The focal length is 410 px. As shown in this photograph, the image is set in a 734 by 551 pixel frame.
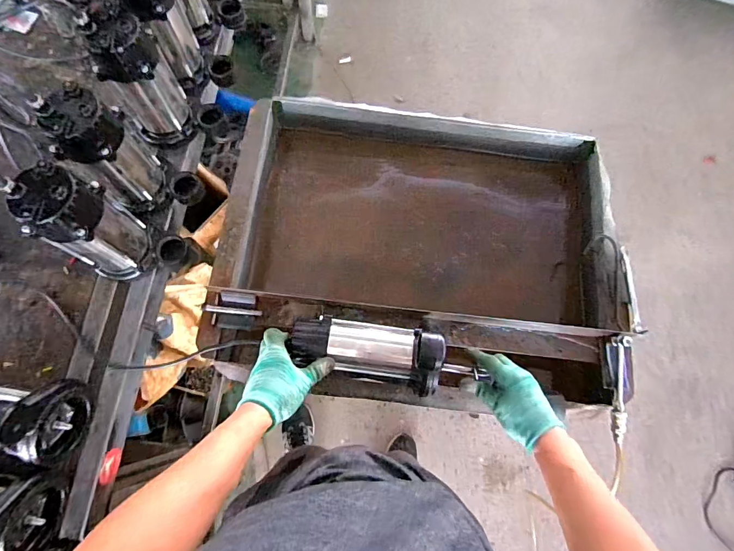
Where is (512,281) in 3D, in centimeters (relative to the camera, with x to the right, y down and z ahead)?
(32.8, 1.3, 91.9)

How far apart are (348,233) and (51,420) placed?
621 millimetres

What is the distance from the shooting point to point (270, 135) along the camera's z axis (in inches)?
33.42

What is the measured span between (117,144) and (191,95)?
28.4cm

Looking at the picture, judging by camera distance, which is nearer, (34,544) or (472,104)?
(34,544)

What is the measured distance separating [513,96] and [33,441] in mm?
1919

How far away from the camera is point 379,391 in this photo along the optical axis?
703mm

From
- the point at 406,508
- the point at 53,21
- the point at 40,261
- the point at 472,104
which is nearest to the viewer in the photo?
the point at 406,508

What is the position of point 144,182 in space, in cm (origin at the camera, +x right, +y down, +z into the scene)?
(-38.2, -16.0, 69.8)

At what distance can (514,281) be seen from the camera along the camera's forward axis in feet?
3.02

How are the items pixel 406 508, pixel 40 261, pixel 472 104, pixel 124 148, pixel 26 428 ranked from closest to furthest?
pixel 406 508 → pixel 26 428 → pixel 124 148 → pixel 40 261 → pixel 472 104

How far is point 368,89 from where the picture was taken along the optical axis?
1.84m

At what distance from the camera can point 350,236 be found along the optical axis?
941 mm

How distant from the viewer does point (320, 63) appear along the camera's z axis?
73.55 inches

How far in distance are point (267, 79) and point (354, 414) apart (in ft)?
4.99

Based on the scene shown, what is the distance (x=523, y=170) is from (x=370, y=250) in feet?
1.24

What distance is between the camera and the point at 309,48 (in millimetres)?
1825

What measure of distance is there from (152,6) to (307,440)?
1159 millimetres

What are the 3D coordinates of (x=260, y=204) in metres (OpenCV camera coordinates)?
(-0.233, -0.155, 0.894)

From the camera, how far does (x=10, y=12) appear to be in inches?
34.46

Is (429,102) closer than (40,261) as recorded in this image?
No

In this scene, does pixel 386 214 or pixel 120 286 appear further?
pixel 386 214

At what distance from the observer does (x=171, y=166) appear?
79.2 cm
